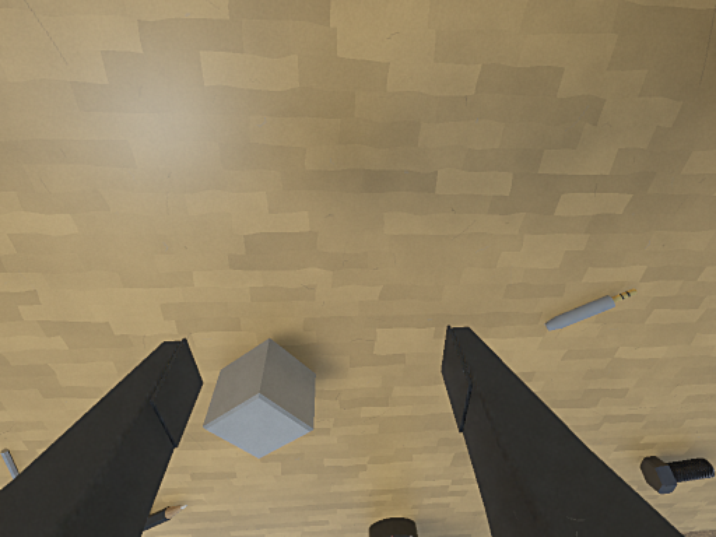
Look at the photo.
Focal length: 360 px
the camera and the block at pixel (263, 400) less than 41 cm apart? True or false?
True.
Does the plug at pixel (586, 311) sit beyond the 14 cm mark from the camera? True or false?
True.
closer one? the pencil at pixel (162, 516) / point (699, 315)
Point (699, 315).
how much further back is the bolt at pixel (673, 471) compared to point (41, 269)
13.3 cm.
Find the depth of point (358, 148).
15.7 cm.
